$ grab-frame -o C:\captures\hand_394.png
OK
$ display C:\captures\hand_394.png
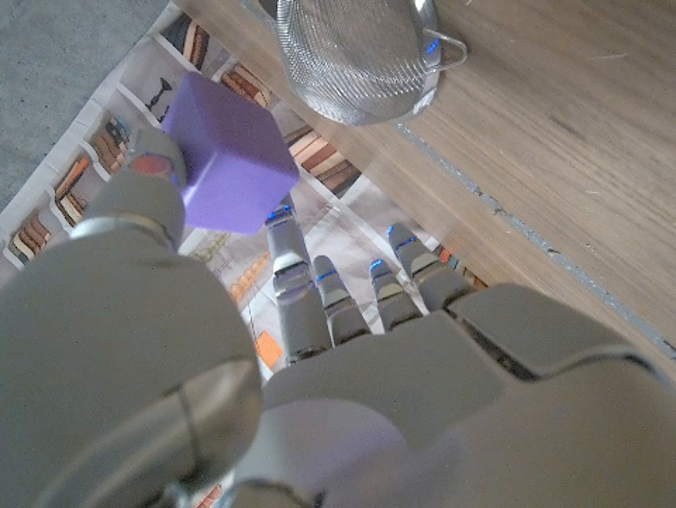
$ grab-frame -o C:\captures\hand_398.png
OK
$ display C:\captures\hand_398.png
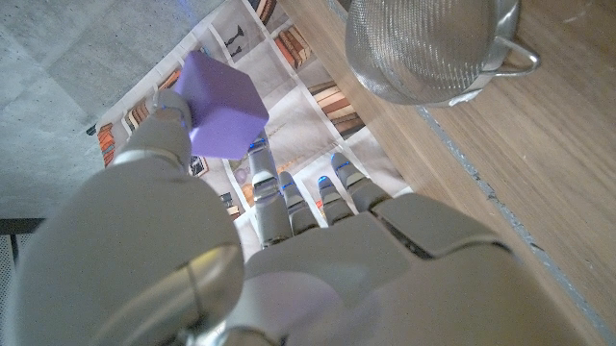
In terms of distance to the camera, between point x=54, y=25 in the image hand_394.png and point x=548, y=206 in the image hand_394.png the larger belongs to point x=54, y=25 in the image hand_394.png.
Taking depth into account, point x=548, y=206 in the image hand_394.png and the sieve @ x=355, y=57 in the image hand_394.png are 176 millimeters apart.
